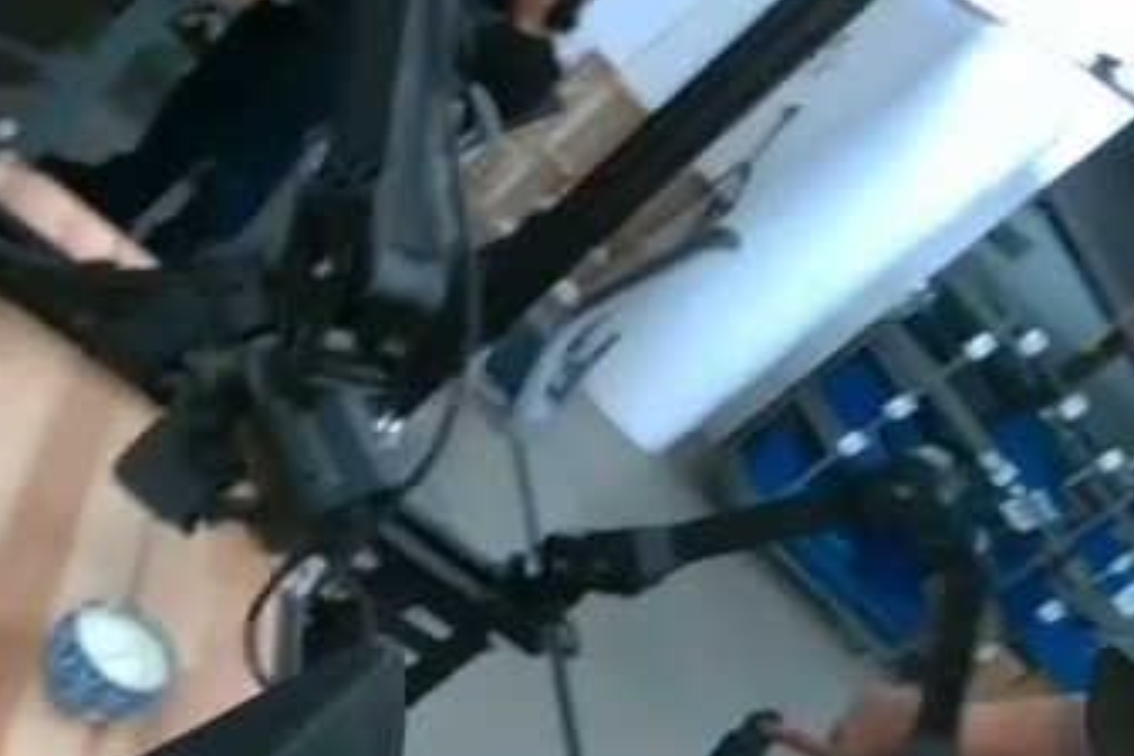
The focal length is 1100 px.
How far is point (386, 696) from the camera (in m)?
0.102
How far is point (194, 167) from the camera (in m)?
1.754
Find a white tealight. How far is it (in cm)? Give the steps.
Location: (126, 653)
Opposite edges: (77, 614), (166, 681)
Span in pixels = √((166 − 77)² + (681 − 614)²) = 111 px
Actual span ≈ 5.3 cm
Distance = focal length × actual span / span in pixels = 1100 × 5.3 / 111 = 52.5 cm
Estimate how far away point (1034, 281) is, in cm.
391.6
